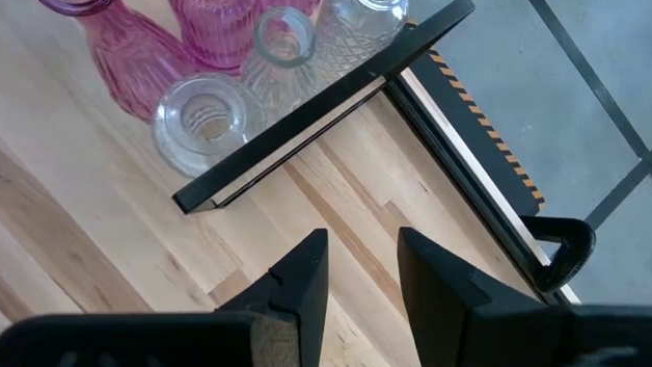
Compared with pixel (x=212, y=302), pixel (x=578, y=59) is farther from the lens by 1185mm.
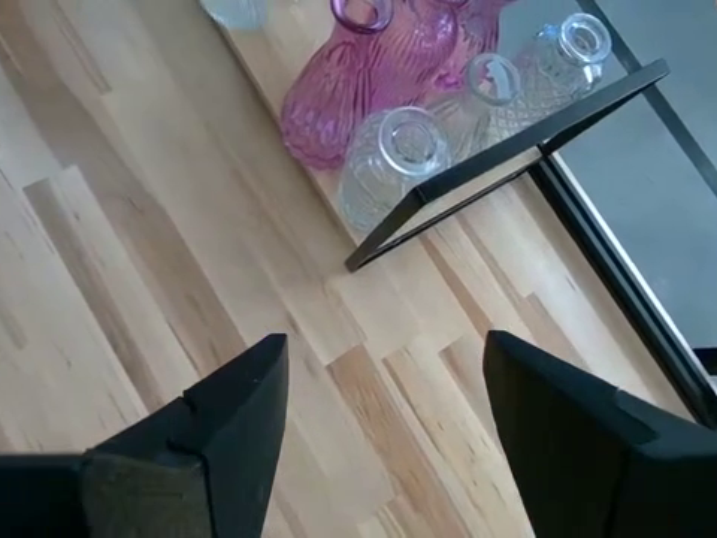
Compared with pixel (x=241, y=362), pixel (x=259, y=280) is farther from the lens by 317mm.
